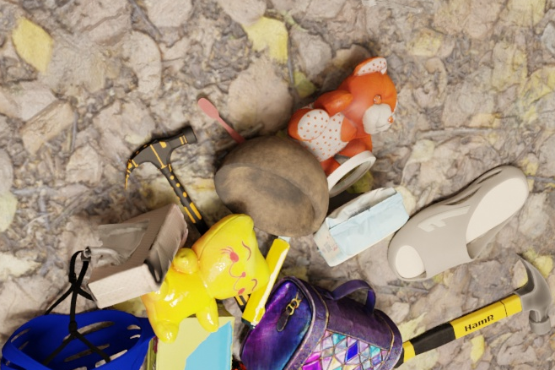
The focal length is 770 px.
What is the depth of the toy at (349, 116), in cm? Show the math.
Opposite edges: (288, 136), (387, 61)
True size ≈ 17.4 cm
Size in the image = √((387 - 288)² + (136 - 61)²) = 124 px
Depth = focal length · true size / size in the image = 770 · 17.4 / 124 = 108.0 cm
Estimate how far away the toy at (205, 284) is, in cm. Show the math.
Opposite edges: (148, 318), (260, 251)
True size ≈ 18.4 cm
Size in the image = √((260 - 148)² + (318 - 251)²) = 131 px
Depth = focal length · true size / size in the image = 770 · 18.4 / 131 = 108.2 cm
